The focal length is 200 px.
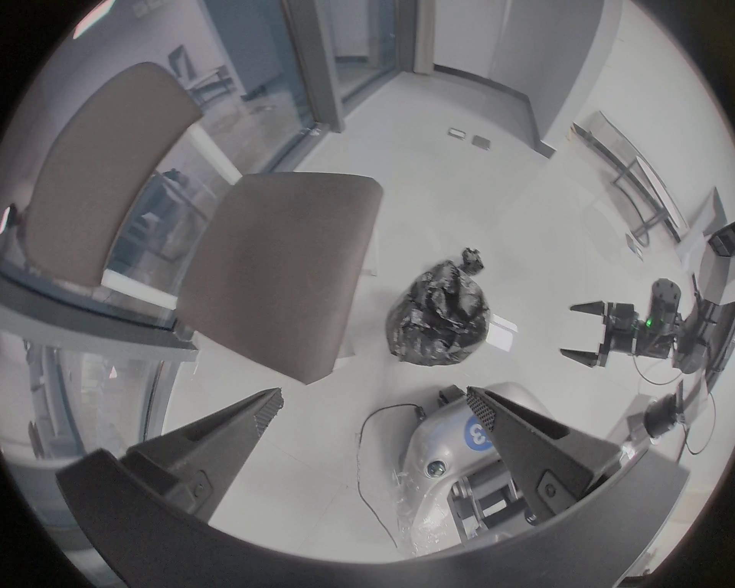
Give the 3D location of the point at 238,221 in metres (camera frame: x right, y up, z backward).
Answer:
(-0.253, 0.147, -0.338)

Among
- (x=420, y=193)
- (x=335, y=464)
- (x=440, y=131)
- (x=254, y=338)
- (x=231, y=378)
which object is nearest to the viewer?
(x=254, y=338)

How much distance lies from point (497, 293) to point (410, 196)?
0.574 m

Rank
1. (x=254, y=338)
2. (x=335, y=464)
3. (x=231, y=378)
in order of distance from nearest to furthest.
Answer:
1. (x=254, y=338)
2. (x=335, y=464)
3. (x=231, y=378)

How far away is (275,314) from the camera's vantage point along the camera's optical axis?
0.283m

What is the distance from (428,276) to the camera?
1.559 ft

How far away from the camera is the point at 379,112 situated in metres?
1.082

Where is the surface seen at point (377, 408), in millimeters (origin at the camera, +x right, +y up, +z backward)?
(37, -394, -635)

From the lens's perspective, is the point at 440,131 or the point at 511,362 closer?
the point at 511,362

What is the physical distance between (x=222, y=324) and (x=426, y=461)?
50.9 cm

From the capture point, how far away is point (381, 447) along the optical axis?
595 millimetres

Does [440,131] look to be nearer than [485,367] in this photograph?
No

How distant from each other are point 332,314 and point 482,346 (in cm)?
64.1

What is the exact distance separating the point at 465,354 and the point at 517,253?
25.28 inches

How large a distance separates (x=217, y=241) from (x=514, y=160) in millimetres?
1564

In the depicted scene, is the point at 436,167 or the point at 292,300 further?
the point at 436,167

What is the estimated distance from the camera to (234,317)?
0.288 meters

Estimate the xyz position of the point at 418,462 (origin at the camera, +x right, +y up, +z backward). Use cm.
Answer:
(12.1, -39.2, -37.3)

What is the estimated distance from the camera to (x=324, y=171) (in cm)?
93.1

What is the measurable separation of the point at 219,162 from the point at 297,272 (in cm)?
36.2

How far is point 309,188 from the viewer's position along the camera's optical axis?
342 mm

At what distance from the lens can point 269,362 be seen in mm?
270

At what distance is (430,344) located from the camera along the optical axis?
0.408 metres
